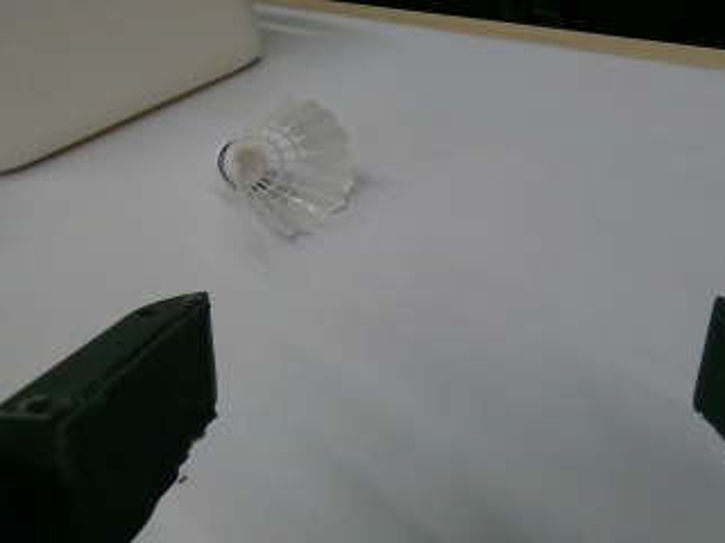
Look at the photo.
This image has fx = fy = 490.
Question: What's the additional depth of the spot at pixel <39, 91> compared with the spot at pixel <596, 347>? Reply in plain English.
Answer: Around 0.166 metres deeper.

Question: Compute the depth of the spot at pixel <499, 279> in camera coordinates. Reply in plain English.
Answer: Somewhere near 0.204 metres.

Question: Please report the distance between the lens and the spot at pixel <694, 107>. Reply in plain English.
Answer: Its depth is about 0.282 metres.

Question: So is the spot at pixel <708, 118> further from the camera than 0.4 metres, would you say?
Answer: no

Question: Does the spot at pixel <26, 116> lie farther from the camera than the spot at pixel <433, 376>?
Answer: yes

